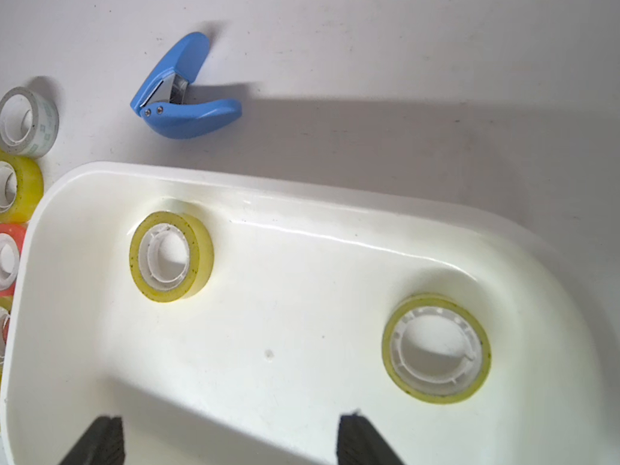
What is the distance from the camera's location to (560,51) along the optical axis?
0.204m

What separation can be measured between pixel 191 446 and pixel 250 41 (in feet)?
0.741

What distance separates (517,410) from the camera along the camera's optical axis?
0.669 feet

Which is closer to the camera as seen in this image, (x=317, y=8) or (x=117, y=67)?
(x=317, y=8)

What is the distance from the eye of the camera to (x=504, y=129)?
208 mm

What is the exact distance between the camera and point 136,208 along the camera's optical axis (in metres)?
0.240

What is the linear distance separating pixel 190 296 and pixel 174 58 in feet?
0.426

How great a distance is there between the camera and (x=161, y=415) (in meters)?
0.238

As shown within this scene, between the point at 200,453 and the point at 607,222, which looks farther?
the point at 200,453

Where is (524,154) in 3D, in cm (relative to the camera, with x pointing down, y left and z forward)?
(-3.4, -9.3, 20.6)

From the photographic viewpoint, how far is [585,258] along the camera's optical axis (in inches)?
7.92

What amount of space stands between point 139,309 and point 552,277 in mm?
209

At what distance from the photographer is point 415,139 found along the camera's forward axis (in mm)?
214

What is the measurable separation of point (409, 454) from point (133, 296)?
171 mm

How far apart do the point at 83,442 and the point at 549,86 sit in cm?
22.2

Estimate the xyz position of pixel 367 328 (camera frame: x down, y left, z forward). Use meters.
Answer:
(0.044, -0.026, 0.216)

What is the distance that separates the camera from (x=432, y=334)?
208mm

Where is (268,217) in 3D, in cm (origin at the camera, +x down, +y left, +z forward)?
(-0.8, 2.5, 22.7)

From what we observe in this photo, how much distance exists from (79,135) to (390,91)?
0.207m

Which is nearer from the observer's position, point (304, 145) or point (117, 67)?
point (304, 145)

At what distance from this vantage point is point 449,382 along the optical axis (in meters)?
0.201
